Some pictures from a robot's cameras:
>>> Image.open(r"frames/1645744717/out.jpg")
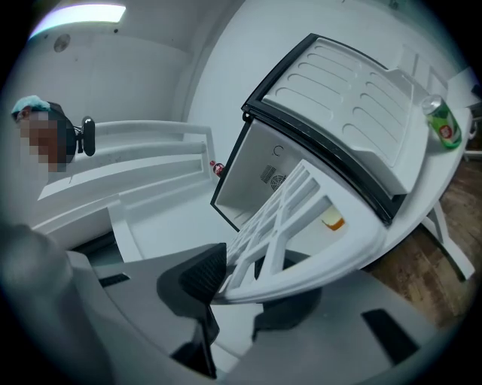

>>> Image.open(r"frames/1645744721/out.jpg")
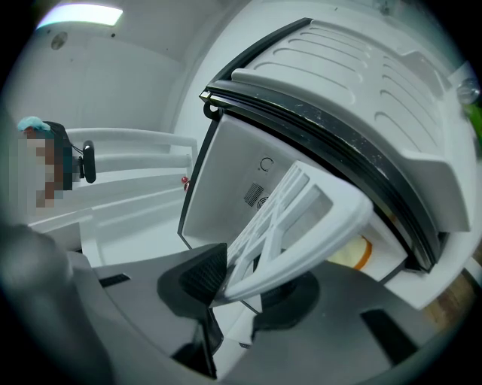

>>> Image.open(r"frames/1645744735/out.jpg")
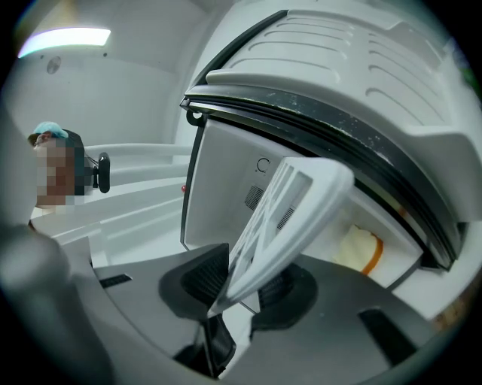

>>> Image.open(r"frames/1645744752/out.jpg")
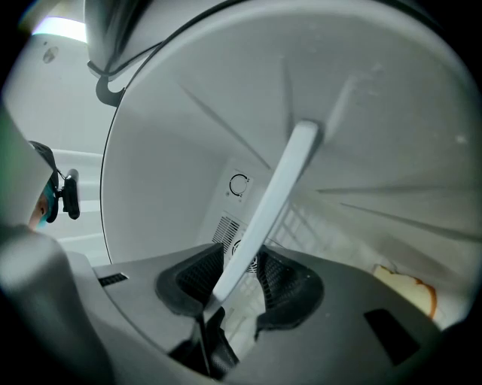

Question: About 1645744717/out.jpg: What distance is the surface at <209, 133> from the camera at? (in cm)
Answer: I'd say 111cm.

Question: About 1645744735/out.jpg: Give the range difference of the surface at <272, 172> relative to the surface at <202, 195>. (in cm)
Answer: It's 6cm deeper.

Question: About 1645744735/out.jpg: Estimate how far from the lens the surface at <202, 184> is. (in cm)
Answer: It's 27cm away.

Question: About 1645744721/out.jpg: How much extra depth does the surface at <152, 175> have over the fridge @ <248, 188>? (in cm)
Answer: Around 48cm, I think.

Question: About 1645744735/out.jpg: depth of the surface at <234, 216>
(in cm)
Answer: Close to 47cm.

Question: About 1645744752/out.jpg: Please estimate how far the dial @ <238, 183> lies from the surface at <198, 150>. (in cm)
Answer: Roughly 10cm in a straight line.

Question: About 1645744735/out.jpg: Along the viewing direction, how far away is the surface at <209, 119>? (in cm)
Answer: Depth: 18cm.

